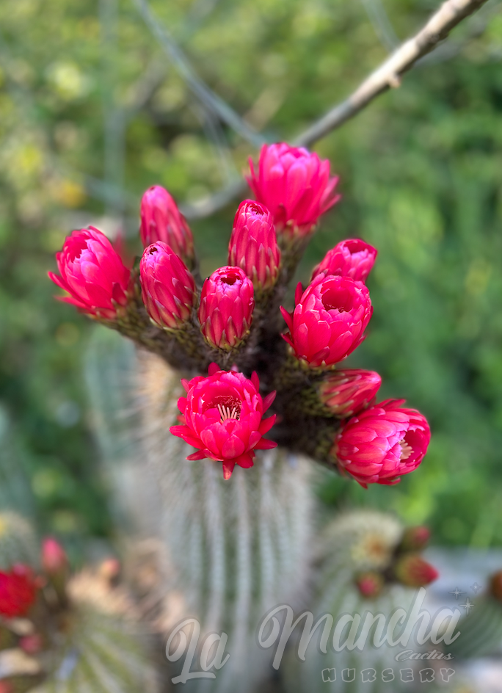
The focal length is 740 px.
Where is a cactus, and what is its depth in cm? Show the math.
Pixel: (211, 517)
Endpoints: (105, 332), (266, 673)
Size in pixels = √((266 − 105)² + (673 − 332)²) = 377 px
Physical size ≈ 25.3 cm
Depth = focal length × physical size / size in pixels = 740 × 25.3 / 377 = 49.7 cm
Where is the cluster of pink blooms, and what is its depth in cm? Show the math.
Pixel: (232, 316)
Endpoints: (141, 211), (417, 463)
Size in pixels = √((417 − 141)² + (463 − 211)²) = 374 px
Physical size ≈ 17.3 cm
Depth = focal length × physical size / size in pixels = 740 × 17.3 / 374 = 34.2 cm
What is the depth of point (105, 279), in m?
0.35
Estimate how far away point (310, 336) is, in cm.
33.1
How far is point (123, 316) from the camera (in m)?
0.37
